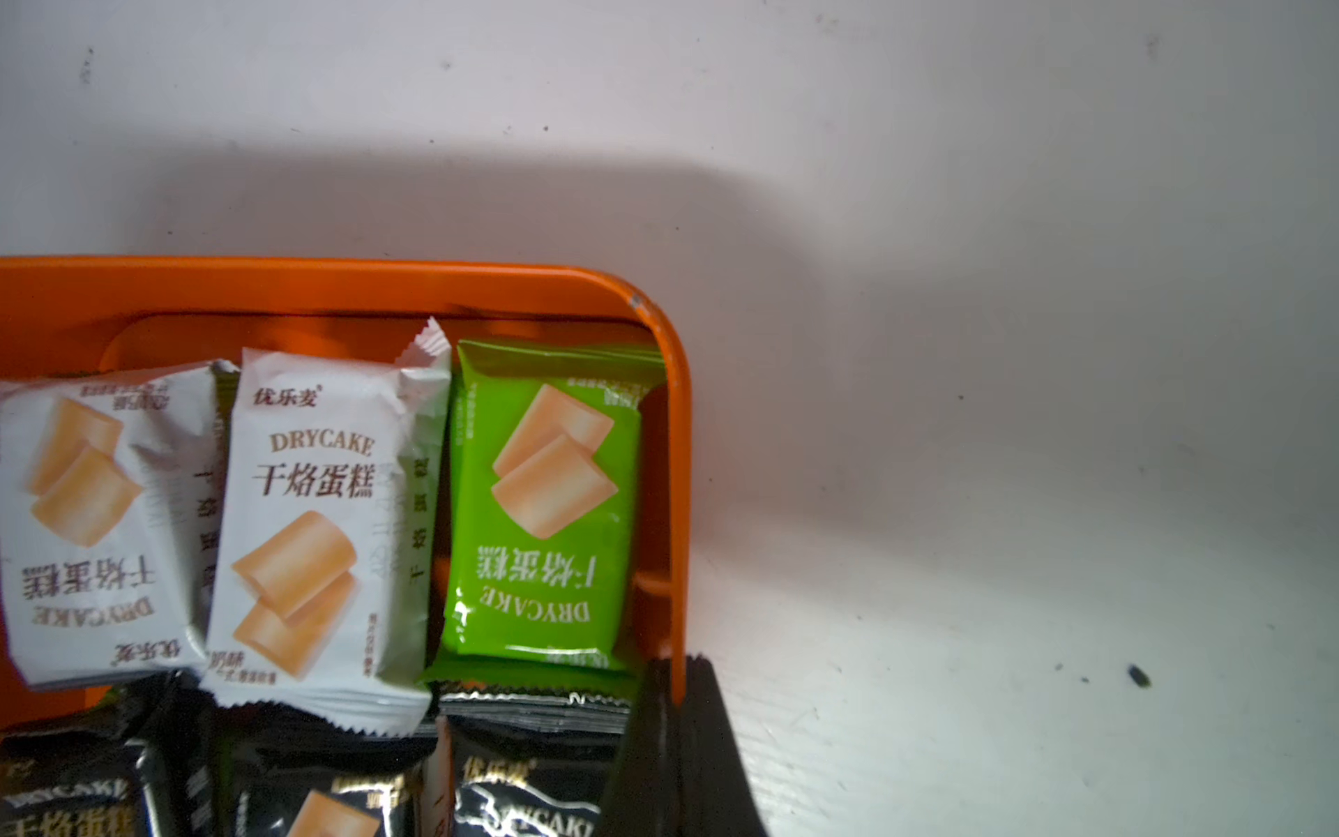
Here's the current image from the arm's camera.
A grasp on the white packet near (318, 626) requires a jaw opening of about four centimetres.
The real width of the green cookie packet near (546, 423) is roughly four centimetres.
